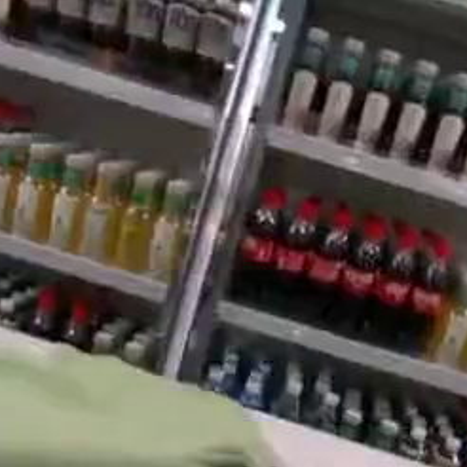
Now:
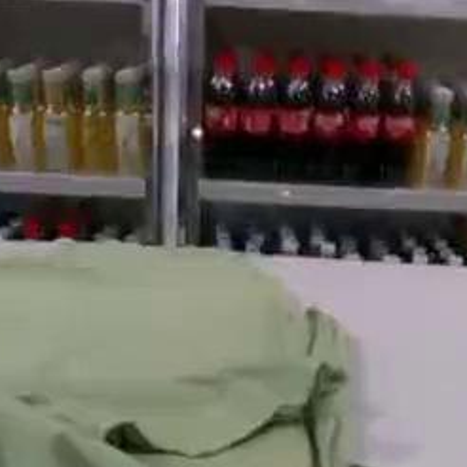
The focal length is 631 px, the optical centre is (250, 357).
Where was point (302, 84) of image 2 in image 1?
[341, 237]
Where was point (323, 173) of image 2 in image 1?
[342, 325]
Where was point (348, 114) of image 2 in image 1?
[378, 276]
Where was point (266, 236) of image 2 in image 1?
[273, 369]
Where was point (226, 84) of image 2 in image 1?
[270, 219]
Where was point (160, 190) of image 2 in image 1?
[180, 300]
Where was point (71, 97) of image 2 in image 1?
[119, 193]
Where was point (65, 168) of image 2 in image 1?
[95, 254]
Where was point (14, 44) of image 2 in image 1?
[81, 132]
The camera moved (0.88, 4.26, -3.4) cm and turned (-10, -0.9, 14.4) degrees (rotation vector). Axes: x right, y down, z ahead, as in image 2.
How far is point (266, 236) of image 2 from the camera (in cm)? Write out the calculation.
Match in image 1: (273, 369)
Lens distortion: small
Without the rotation = (273, 369) rotated by (10, 0.9, -14.4) degrees = (272, 252)
Shift in y = 252 − 236 = 16 px
Pixels from centre = 252 − 357 = -105 px
Depth = (focal length × move down − pixels from centre × move ahead) / shift = (631 × 4.26 − (-105) × (-3.4)) / 16 = (2688.06 − 357) / 16 = 2331.06 / 16 = 145.7 cm
